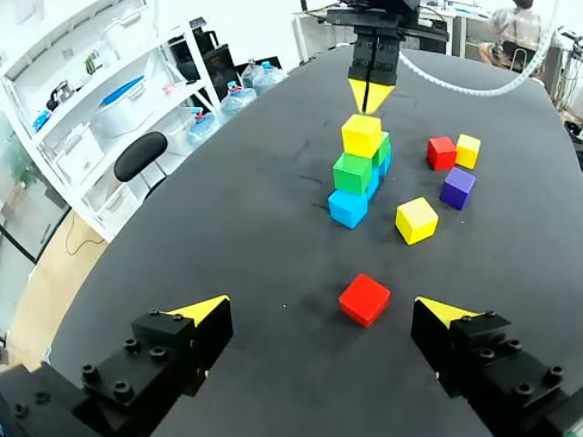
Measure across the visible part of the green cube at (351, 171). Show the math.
Real size ≈ 3.5 cm
Opposite edges: (347, 191), (356, 156)
Size in pixels = √((356 - 347)² + (191 - 156)²) = 36 px
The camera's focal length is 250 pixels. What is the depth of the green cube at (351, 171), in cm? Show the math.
Distance = focal length · real size / size in pixels = 250 · 3.5 / 36 = 24.3 cm
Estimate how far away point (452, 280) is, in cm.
20.8
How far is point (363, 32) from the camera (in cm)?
20.5
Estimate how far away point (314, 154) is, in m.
0.357
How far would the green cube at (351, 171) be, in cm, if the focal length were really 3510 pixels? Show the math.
Distance = focal length · real size / size in pixels = 3510 · 3.5 / 36 = 341.2 cm
